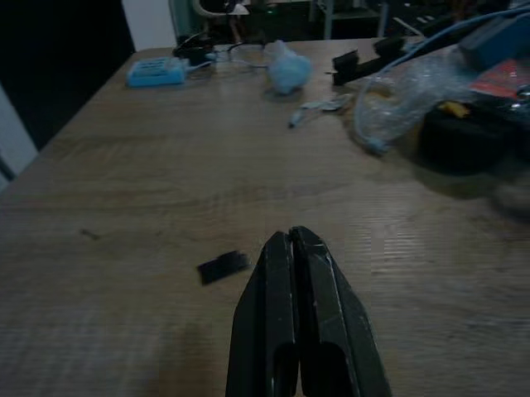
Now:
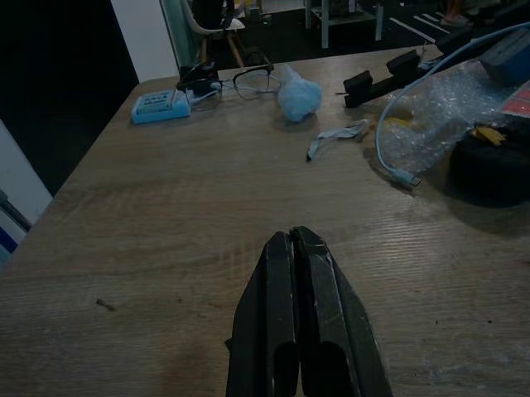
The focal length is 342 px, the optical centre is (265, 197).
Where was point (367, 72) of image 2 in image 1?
[355, 52]
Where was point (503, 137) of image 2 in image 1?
[467, 112]
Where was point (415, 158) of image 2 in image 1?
[388, 127]
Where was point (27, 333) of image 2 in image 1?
[16, 253]
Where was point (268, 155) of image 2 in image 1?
[255, 121]
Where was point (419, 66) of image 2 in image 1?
[402, 49]
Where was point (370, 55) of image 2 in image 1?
[362, 41]
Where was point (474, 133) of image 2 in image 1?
[441, 107]
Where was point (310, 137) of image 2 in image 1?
[295, 107]
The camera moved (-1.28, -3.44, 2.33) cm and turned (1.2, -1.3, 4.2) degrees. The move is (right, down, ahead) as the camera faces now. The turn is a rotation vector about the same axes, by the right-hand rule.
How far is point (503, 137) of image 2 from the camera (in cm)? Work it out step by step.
In image 1: (467, 112)
Lens distortion: small
With the camera's turn undone = (467, 112) rotated by (-1.2, 1.3, -4.2) degrees = (470, 104)
Parallax in x = 470 − 503 = -33 px
Pixels from centre = 470 − 265 = 205 px
Depth = (focal length × move right − pixels from centre × move ahead) ÷ parallax = (342 × (-1.28) − 205 × 2.33) ÷ (-33) = (-437.76 − 477.65) ÷ (-33) = -915.41 ÷ (-33) = 27.7 cm
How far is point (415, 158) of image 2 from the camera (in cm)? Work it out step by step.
In image 1: (388, 127)
Lens distortion: small
With the camera's turn undone = (388, 127) rotated by (-1.2, 1.3, -4.2) degrees = (391, 125)
Parallax in y = 125 − 158 = -33 px
Pixels from centre = 125 − 197 = -72 px
Depth = (focal length × move down − pixels from centre × move ahead) ÷ parallax = (342 × (-3.44) − (-72) × 2.33) ÷ (-33) = (-1176.48 − (-167.76)) ÷ (-33) = -1008.72 ÷ (-33) = 30.6 cm
